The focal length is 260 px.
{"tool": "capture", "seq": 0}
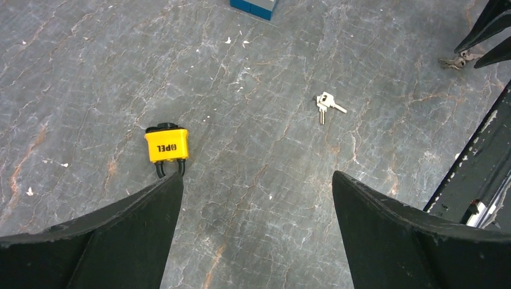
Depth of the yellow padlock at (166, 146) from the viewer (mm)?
306
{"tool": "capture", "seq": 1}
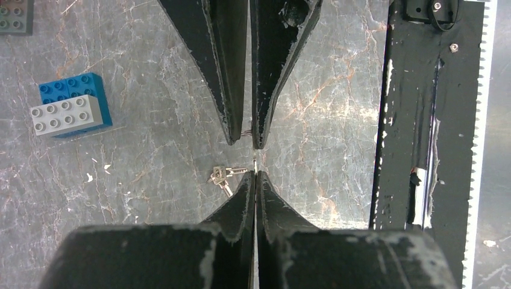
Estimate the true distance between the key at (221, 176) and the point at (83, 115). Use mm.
165
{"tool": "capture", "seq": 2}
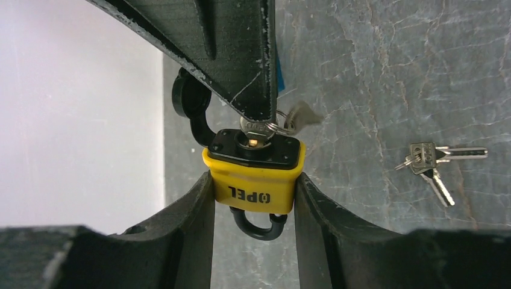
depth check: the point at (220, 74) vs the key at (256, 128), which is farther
key at (256, 128)
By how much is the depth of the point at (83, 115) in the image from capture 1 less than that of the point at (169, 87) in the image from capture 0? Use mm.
67
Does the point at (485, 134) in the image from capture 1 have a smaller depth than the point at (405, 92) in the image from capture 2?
no
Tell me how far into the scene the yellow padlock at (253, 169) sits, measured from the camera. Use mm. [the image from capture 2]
119
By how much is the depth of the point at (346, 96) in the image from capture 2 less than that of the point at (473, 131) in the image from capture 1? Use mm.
100
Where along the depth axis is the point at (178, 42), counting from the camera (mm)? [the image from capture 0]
368
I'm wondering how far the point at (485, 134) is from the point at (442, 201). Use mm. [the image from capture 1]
101
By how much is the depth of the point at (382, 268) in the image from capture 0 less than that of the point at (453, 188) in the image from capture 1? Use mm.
230
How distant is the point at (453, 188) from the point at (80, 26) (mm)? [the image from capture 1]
508
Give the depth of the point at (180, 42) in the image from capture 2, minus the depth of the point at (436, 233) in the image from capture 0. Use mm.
27
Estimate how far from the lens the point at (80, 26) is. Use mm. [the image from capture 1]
325
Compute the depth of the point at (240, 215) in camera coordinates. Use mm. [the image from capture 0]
318
